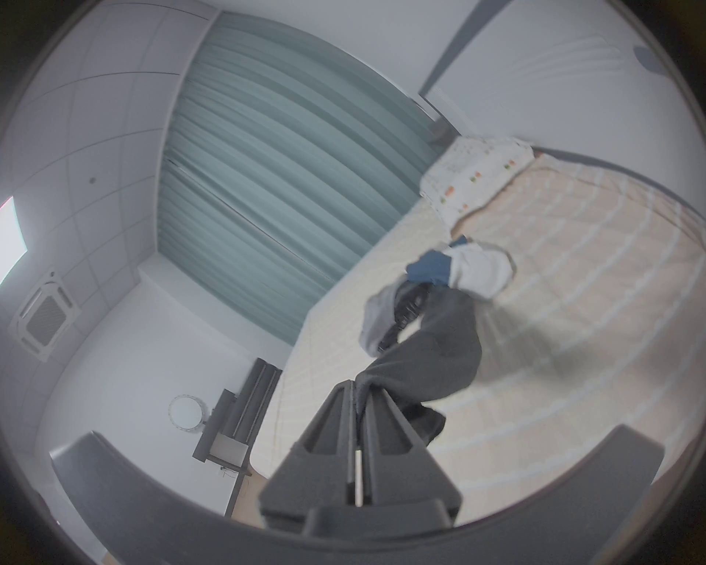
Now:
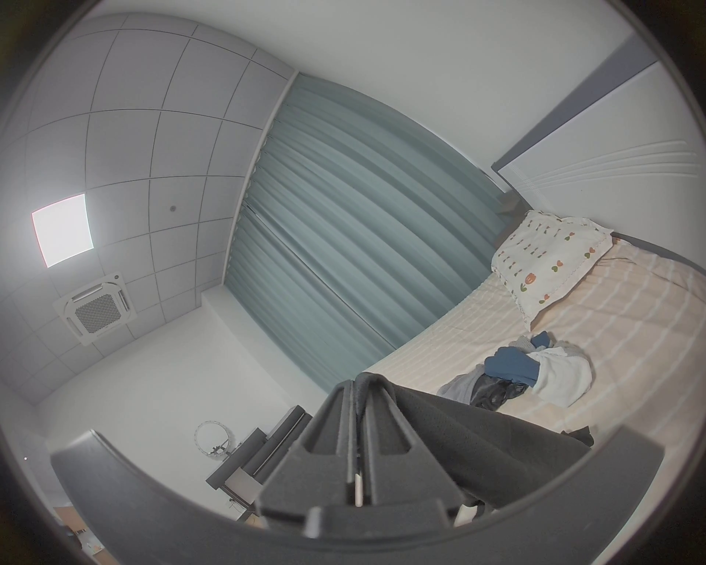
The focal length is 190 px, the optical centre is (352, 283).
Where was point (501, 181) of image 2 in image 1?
[429, 109]
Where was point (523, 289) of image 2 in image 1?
[442, 201]
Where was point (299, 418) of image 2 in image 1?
[261, 370]
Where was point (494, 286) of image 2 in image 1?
[421, 208]
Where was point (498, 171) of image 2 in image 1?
[425, 98]
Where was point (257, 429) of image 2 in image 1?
[225, 391]
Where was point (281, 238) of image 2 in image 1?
[208, 188]
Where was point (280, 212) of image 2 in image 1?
[204, 159]
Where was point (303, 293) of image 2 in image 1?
[240, 242]
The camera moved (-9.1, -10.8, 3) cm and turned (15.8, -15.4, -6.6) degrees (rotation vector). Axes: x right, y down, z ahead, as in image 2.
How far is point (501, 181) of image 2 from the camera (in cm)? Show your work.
Same point in image 1: (429, 109)
Lens distortion: too large to triangulate
Depth by eye ≈ 95.8 cm
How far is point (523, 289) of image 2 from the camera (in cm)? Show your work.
Same point in image 1: (442, 201)
Lens distortion: too large to triangulate
Depth by eye ≈ 55.6 cm
